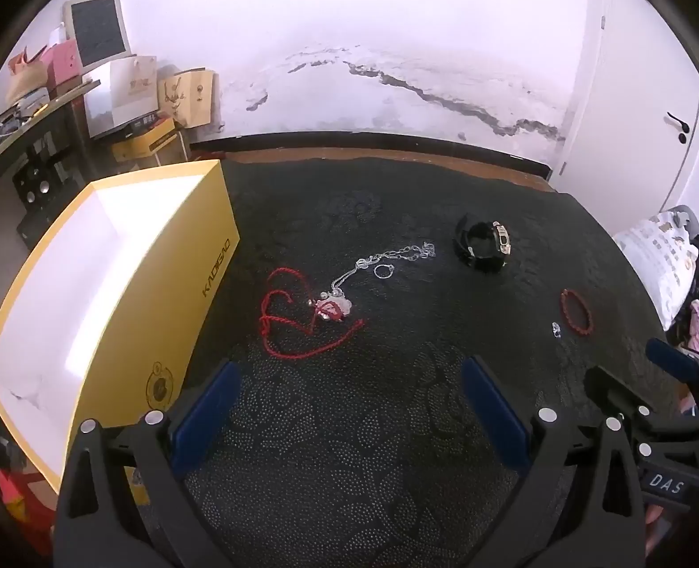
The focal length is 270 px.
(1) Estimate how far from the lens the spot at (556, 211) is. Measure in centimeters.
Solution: 41.0 centimeters.
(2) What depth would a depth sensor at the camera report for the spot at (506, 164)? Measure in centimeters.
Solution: 150.1 centimeters.
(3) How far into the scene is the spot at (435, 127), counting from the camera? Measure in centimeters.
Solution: 137.9 centimeters.
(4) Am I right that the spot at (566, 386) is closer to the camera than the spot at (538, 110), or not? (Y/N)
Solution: Y.
